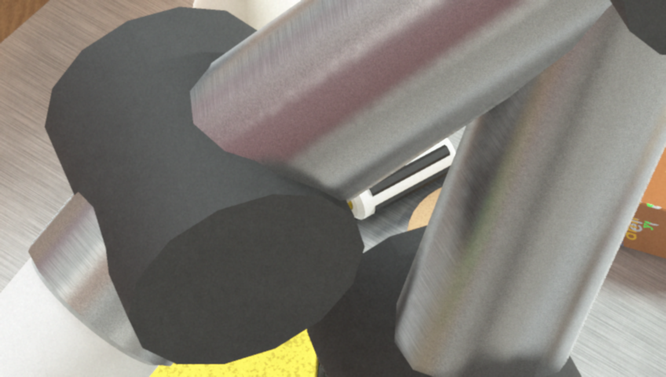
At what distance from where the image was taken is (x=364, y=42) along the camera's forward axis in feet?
3.750

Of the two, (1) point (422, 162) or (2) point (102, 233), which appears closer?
(2) point (102, 233)

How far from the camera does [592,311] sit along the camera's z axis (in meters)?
1.574

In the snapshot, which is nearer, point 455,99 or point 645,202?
point 455,99

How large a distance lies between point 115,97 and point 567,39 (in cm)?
20.7

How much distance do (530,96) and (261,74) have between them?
11.3 centimetres

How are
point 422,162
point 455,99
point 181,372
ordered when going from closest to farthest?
point 455,99, point 181,372, point 422,162

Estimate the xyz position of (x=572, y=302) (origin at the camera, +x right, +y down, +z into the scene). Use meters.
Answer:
(0.105, 0.050, 1.234)

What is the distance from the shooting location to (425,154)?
161.6cm

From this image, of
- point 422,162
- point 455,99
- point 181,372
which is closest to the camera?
point 455,99

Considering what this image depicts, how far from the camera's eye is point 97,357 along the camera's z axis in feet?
3.988

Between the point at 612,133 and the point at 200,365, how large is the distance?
409mm

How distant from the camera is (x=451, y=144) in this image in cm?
165.5

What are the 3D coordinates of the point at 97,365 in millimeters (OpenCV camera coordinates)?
(-102, 77, 1217)

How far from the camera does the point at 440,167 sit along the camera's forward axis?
1620 mm

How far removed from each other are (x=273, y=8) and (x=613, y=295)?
0.841ft

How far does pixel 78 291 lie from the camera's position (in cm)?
120.7

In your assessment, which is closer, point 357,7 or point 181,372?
point 357,7

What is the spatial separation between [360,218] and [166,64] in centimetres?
41.3

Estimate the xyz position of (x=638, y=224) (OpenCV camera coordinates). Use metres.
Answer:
(0.172, 0.020, 1.585)

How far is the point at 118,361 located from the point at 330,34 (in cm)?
17.9

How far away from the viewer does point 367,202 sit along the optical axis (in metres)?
1.600

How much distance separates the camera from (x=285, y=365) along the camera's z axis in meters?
1.501
